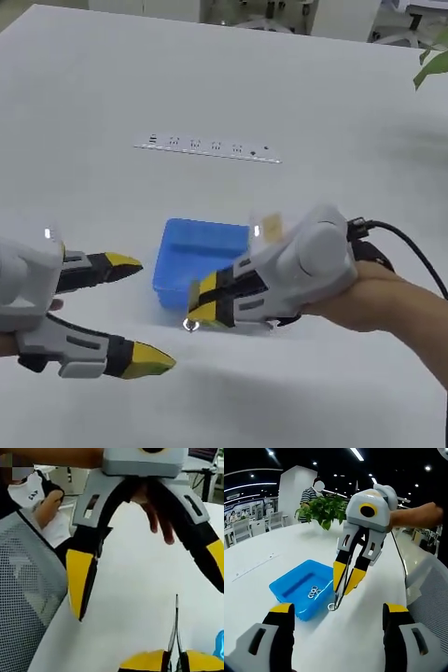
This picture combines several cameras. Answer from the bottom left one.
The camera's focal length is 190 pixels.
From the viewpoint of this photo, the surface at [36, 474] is 88.2 cm away.
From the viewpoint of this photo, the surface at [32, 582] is 28.9 cm away.
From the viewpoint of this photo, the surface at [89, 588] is 14.0 cm away.
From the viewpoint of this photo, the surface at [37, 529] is 29.9 cm away.
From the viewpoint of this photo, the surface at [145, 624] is 24.4 cm away.
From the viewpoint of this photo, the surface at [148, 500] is 20.2 cm away.
